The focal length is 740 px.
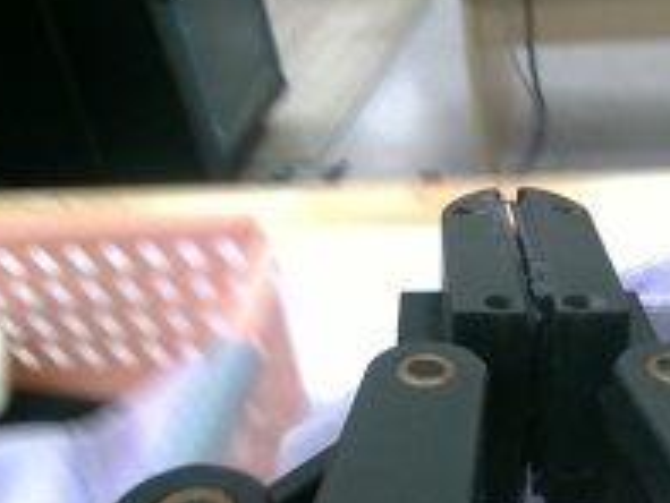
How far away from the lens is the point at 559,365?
0.08m

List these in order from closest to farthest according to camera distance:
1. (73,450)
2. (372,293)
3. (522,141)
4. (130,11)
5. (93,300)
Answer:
(73,450) < (93,300) < (372,293) < (130,11) < (522,141)

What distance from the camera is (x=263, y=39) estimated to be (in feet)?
6.89

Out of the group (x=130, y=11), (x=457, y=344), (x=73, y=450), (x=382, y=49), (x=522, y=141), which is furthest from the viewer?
(x=382, y=49)

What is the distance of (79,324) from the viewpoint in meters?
0.31

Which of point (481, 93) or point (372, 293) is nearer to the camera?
point (372, 293)

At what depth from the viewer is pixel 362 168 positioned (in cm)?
188.4

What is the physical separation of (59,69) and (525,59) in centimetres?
92.7

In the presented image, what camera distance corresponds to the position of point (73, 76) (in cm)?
147.4

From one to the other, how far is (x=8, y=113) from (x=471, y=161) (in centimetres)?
99.5

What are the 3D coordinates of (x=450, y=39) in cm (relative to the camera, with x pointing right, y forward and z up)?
(40.3, 250.6, 73.8)

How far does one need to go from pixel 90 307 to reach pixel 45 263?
24 mm

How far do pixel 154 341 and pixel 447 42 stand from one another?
2.35 m

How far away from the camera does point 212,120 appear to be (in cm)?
174.2

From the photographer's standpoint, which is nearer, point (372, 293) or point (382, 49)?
point (372, 293)

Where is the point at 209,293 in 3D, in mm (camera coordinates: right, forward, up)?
(-46, 291, -16)

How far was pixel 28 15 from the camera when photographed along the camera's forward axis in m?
1.37

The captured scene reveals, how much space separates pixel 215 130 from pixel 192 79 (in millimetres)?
181

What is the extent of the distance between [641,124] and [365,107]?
80.0 centimetres

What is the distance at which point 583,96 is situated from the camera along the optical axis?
2.00m

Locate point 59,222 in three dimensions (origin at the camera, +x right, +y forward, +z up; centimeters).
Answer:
(-10.1, 29.6, 1.1)

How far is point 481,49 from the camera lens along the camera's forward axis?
58.38 inches

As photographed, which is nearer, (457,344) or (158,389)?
(457,344)
